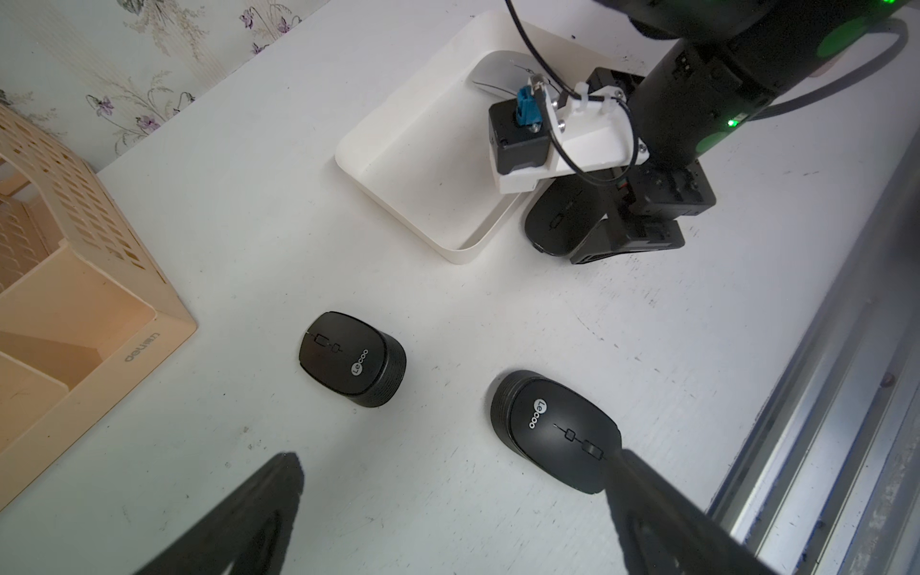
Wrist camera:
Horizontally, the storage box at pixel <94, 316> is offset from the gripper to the left.
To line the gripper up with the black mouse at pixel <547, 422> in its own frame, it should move 7 cm to the right and 10 cm down.
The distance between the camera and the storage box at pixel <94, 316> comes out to 29 cm.
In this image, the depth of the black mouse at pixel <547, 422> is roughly 23 cm.
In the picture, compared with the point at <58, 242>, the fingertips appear lower.
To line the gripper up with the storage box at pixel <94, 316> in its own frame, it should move 33 cm to the left and 7 cm down.
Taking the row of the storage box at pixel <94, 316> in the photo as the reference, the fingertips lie below it.
